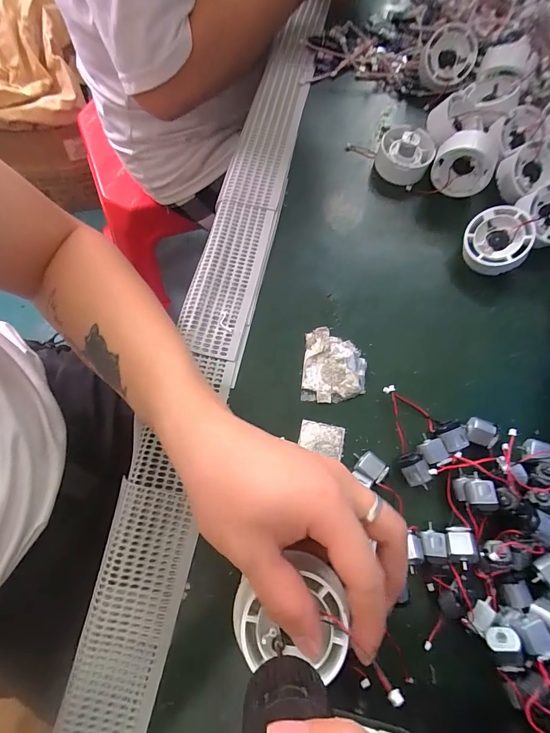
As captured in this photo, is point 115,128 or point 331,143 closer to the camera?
point 331,143

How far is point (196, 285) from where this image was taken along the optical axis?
35.3 centimetres

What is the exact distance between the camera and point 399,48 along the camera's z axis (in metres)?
0.438

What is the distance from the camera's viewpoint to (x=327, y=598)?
0.196m

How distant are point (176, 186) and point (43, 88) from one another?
638 millimetres

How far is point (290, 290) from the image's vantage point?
0.363 meters

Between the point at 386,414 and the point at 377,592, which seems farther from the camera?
the point at 386,414

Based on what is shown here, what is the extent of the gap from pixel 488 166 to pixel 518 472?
0.927 ft

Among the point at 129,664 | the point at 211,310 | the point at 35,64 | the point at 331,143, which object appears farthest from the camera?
the point at 35,64

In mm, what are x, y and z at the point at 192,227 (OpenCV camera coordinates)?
(-159, -268, 723)

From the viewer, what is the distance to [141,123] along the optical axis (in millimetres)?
548

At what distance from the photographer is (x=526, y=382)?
1.052 feet

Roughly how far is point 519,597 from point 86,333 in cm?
35.4

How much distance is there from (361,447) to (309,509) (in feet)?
0.452

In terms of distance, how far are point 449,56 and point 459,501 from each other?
0.461 meters

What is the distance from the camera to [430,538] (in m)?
0.273

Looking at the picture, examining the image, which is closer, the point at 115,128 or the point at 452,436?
the point at 452,436

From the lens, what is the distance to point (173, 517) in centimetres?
28.3

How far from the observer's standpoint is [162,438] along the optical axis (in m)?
0.214

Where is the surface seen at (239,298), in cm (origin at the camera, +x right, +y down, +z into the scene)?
(-3.2, -6.2, 34.4)

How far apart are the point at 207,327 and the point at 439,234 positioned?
0.815 feet

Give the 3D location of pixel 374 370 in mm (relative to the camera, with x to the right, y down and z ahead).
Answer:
(87, 4, 329)

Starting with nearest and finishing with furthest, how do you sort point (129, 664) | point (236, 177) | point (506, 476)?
point (129, 664)
point (506, 476)
point (236, 177)
